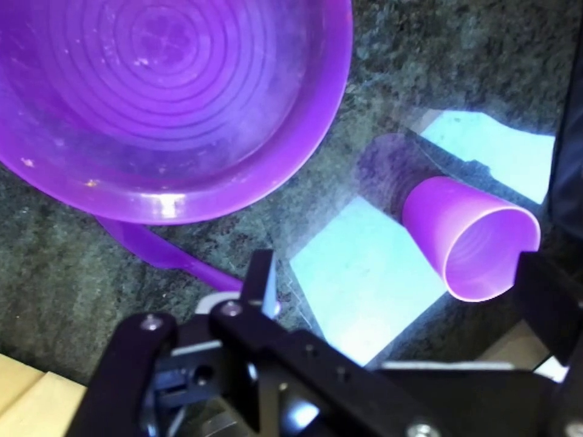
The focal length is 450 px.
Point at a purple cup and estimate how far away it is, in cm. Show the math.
Position in the image: (433, 213)
Opposite edges: (445, 284), (485, 192)
Size in pixels = sqrt((485 - 445)^2 + (284 - 192)^2) = 100 px
Physical size: about 7.5 cm
Depth = focal length * physical size / size in pixels = 450 * 7.5 / 100 = 33.8 cm
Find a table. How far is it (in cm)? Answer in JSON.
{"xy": [70, 267], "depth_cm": 31.1}
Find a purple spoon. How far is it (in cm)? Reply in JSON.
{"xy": [166, 252], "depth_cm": 32.4}
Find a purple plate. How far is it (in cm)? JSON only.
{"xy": [160, 122], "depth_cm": 23.9}
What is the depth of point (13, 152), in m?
0.211
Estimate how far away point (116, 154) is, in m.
0.237
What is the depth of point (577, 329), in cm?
12.3
